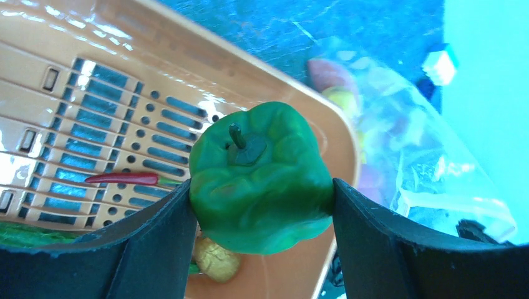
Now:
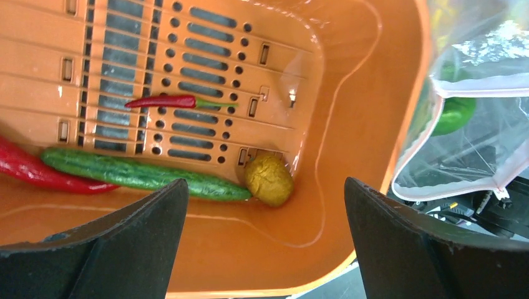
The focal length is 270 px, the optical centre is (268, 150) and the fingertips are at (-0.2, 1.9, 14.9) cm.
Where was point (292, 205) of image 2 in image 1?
[237, 283]
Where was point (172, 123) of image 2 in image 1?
[130, 198]
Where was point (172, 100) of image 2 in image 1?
[135, 178]
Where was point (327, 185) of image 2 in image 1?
[272, 267]
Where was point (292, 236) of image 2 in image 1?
out of view
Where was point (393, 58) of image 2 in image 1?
[336, 168]
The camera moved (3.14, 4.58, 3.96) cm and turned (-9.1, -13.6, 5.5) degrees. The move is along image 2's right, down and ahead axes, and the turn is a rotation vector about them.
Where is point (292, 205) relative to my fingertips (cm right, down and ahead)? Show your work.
Match in image 1: (237, 283)
Lens distortion: small
With the camera's turn undone = (237, 283) rotated by (9.1, 13.6, -5.5) degrees = (312, 233)
Shift in y = 233 - 205 = 28 px
Pixels from centre = 233 - 150 = 83 px
Depth = (focal length × move down - pixels from centre × move ahead) / shift = (270 × 4.58 - 83 × 3.96) / 28 = (1236.6 - 328.68) / 28 = 907.92 / 28 = 32.4 cm
Right of the camera = (x - centre x) × depth / focal length = (292 - 268) × 32.4 / 270 = 2.9 cm
Down from the camera = (y - centre y) × depth / focal length = (205 - 150) × 32.4 / 270 = 6.6 cm
Offset = (right, down, depth) - fingertips = (2.9, 6.6, 32.4) - (-0.2, 1.9, 14.9) = (3.1, 4.7, 17.5) cm
Would the fingertips close on that exact spot? no
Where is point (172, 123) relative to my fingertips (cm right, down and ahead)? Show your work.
Match in image 1: (130, 198)
Lens distortion: small
With the camera's turn undone = (130, 198) rotated by (9.1, 13.6, -5.5) degrees = (208, 161)
Shift in y = 161 - 123 = 38 px
Pixels from centre = 161 - 150 = 11 px
Depth = (focal length × move down - pixels from centre × move ahead) / shift = (270 × 4.58 - 11 × 3.96) / 38 = (1236.6 - 43.56) / 38 = 1193.04 / 38 = 31.4 cm
Right of the camera = (x - centre x) × depth / focal length = (172 - 268) × 31.4 / 270 = -11.2 cm
Down from the camera = (y - centre y) × depth / focal length = (123 - 150) × 31.4 / 270 = -3.1 cm
Offset = (right, down, depth) - fingertips = (-11.2, -3.1, 31.4) - (-0.2, 1.9, 14.9) = (-11.0, -5.0, 16.5) cm
Would the fingertips close on that exact spot? no
